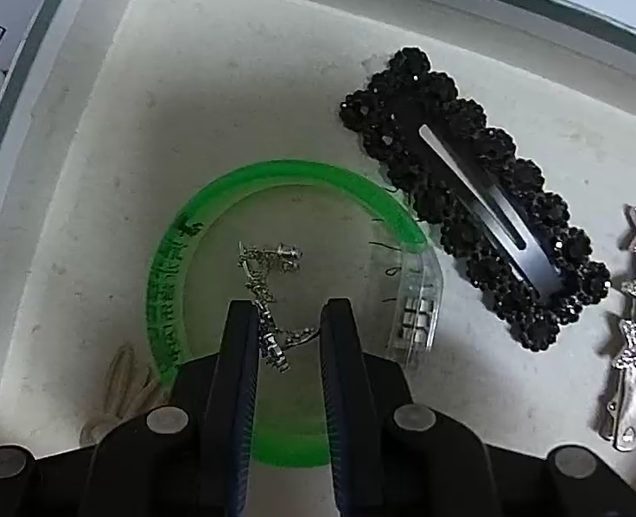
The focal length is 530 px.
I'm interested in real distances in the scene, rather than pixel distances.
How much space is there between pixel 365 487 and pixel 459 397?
6.6 cm

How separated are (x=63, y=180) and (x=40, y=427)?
0.282 feet

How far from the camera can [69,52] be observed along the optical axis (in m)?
0.136

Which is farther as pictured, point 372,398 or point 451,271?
point 451,271

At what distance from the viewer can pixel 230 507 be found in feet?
0.223

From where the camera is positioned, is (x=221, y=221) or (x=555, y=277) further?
(x=221, y=221)

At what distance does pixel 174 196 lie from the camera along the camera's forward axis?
5.72 inches

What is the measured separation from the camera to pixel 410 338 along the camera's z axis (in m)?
0.129

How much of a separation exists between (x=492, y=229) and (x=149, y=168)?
3.78 inches

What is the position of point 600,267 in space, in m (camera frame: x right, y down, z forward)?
(0.068, 0.004, 0.116)

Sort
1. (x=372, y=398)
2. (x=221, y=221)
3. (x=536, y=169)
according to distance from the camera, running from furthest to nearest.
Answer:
(x=221, y=221)
(x=536, y=169)
(x=372, y=398)

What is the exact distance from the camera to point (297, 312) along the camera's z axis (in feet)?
0.446

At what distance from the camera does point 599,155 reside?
12.1 cm

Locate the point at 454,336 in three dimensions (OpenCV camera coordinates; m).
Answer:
(0.034, 0.020, 0.129)

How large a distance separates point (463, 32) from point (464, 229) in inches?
1.91

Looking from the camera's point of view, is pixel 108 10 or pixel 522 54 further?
pixel 108 10

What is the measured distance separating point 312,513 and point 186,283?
0.074 meters

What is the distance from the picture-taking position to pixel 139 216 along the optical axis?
0.148 metres

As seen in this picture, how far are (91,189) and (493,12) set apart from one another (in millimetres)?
124

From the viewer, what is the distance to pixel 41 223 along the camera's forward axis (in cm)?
15.6

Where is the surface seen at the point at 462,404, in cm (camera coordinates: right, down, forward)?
(3.7, 3.8, 13.0)

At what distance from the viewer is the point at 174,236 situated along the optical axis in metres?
0.132

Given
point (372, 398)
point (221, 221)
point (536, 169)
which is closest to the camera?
point (372, 398)
